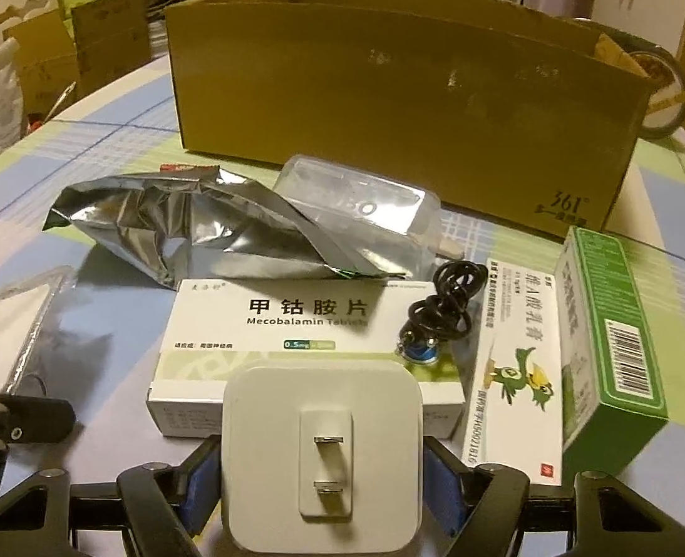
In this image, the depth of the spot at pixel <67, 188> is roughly 8.4 inches.
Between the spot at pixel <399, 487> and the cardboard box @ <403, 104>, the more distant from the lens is the cardboard box @ <403, 104>.
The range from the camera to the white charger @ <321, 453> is 4.3 inches.
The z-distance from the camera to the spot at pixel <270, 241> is 7.9 inches.
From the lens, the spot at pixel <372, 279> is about 8.5 inches away.
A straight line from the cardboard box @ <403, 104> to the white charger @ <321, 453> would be 9.3 inches long.
